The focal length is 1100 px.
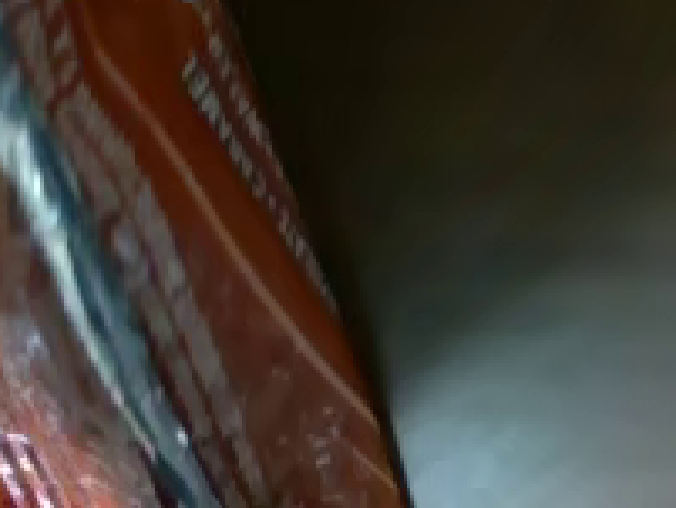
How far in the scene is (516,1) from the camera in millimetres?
71

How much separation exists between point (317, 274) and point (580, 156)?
0.066 feet

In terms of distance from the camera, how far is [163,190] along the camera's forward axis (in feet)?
0.240

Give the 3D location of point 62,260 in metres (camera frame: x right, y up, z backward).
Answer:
(-0.019, 0.000, -0.072)

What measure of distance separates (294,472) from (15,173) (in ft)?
0.112

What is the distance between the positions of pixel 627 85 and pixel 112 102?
0.033 m

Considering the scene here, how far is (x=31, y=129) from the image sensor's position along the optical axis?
0.223 ft

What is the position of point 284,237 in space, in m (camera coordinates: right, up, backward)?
(-0.004, 0.001, -0.080)

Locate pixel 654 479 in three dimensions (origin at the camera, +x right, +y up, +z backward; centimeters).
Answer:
(2.5, -1.8, -9.3)

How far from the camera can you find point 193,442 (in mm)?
82

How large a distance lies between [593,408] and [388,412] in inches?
0.63

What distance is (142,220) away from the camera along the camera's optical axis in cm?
7.3

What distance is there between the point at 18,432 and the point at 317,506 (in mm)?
26

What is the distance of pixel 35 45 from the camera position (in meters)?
0.066

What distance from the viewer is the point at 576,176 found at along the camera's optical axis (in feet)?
0.255

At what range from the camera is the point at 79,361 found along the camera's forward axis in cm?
7.6

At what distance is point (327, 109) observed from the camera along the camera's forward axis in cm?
7.5
